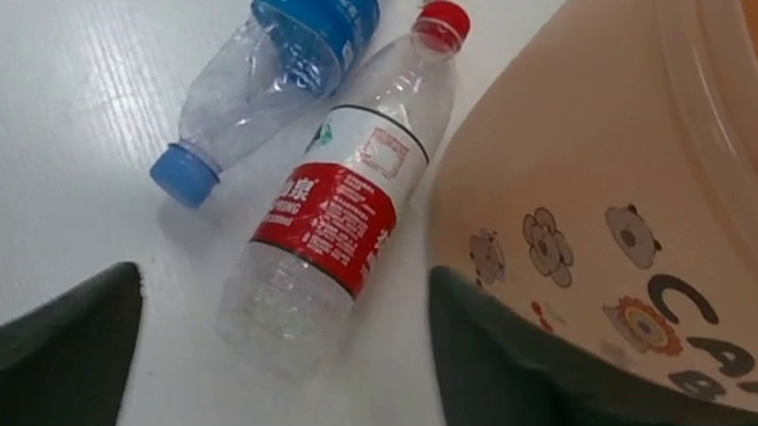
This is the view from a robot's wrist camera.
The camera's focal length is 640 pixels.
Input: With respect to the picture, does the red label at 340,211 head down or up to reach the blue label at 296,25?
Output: up
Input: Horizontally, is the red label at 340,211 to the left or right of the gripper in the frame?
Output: right
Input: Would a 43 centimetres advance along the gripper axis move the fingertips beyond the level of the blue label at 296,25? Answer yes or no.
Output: Yes.
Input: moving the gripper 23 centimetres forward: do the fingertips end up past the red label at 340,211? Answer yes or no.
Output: Yes.
